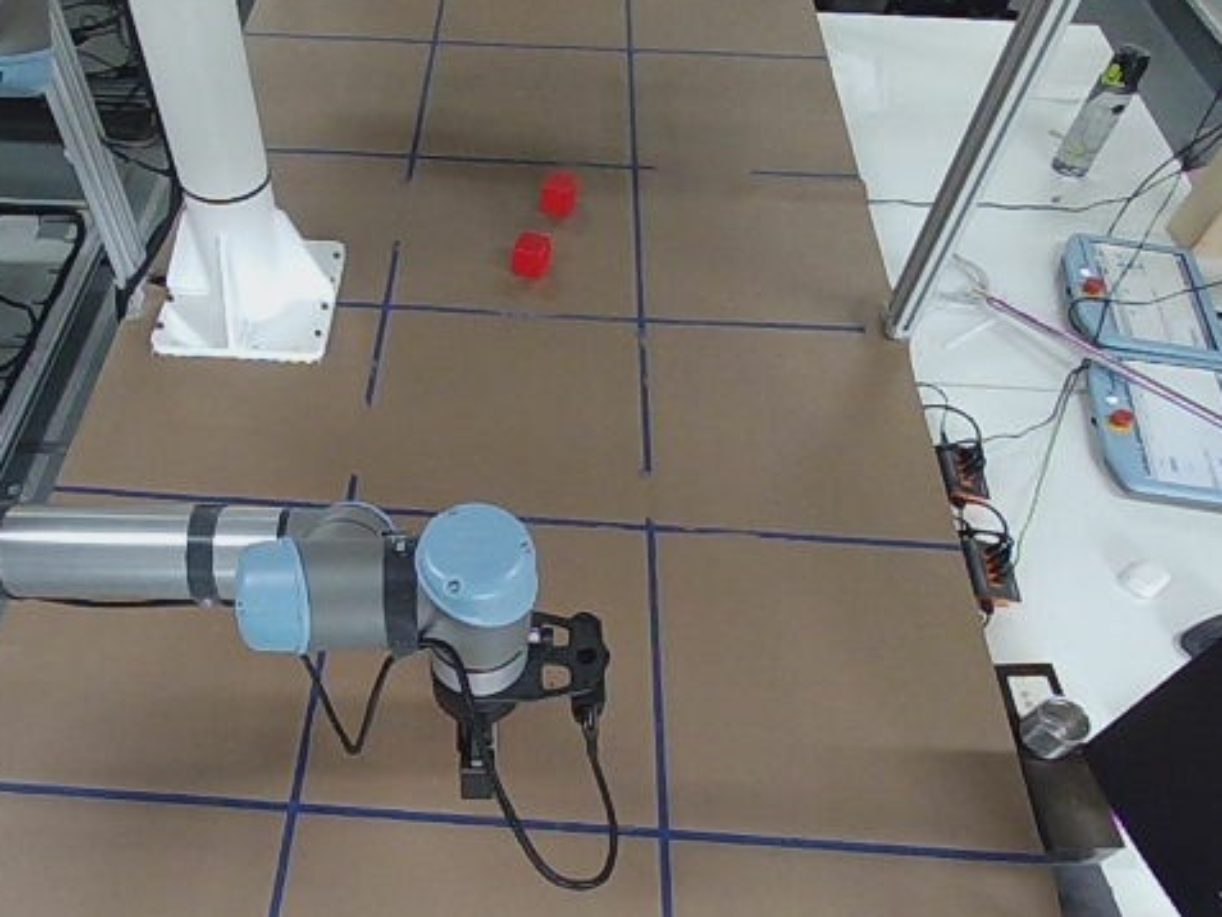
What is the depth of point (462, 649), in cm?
63.0
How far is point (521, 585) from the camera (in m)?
0.584
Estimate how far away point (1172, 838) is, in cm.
90.8
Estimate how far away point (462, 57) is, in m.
1.918
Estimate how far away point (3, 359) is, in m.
2.443
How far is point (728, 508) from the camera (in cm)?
125.9
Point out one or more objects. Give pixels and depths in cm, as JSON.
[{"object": "orange black connector box one", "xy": [961, 462], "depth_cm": 138.5}, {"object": "orange black connector box two", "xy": [987, 551], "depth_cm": 129.5}, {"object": "steel cup", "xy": [1054, 728], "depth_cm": 108.9}, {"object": "clear water bottle", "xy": [1097, 119], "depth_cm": 178.2}]
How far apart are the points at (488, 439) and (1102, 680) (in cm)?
86.4
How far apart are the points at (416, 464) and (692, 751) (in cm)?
52.9
